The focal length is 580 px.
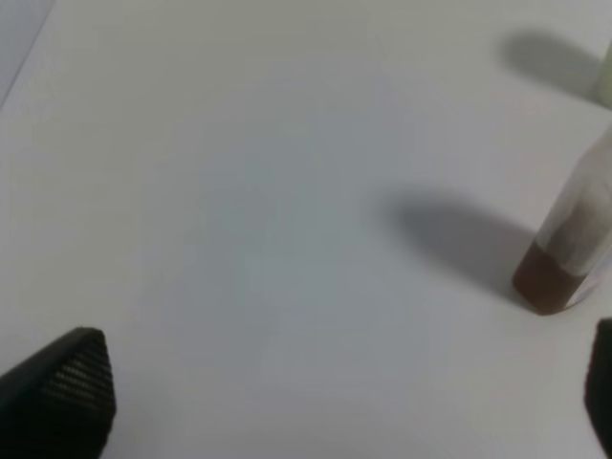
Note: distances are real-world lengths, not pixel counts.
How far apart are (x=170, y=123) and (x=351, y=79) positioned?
0.155 m

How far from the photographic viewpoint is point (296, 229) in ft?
1.258

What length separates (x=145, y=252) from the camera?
371mm

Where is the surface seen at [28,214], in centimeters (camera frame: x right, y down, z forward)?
(-18.5, -0.8, 39.3)

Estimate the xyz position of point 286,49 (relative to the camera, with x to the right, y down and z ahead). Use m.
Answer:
(-0.017, -0.158, 0.522)

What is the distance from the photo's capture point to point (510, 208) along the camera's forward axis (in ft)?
1.296

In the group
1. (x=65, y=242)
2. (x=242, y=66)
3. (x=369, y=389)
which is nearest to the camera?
(x=369, y=389)

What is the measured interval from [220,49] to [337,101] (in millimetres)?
127

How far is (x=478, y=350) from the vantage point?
326 millimetres

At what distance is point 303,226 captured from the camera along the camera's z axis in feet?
1.266

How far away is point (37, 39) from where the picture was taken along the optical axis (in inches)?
20.76

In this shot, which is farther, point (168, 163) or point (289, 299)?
point (168, 163)

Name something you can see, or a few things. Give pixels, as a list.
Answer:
- bottle (576, 234)

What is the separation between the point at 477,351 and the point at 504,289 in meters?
0.048

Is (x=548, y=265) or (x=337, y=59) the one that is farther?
(x=337, y=59)

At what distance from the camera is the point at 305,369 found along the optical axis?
31.8cm

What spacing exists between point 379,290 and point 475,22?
0.326 m

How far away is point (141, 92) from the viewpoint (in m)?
0.481
